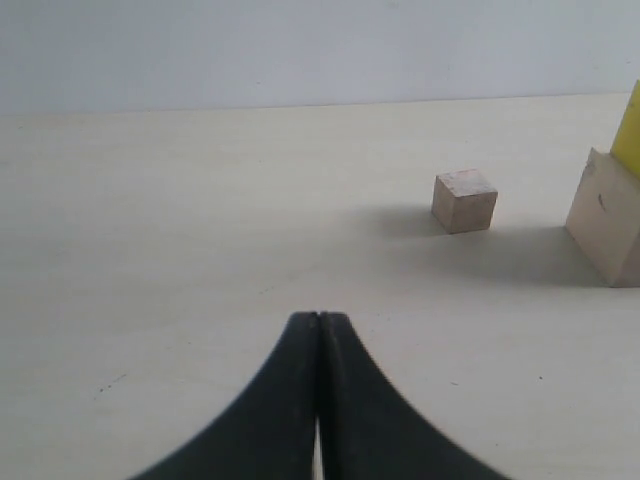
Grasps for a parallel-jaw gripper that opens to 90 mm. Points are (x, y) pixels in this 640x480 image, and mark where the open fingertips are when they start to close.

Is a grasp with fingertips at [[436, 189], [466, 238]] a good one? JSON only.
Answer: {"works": true}

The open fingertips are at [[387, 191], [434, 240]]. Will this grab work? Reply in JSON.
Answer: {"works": false, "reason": "misses"}

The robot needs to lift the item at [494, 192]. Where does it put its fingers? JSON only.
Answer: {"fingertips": [[430, 192], [470, 237]]}

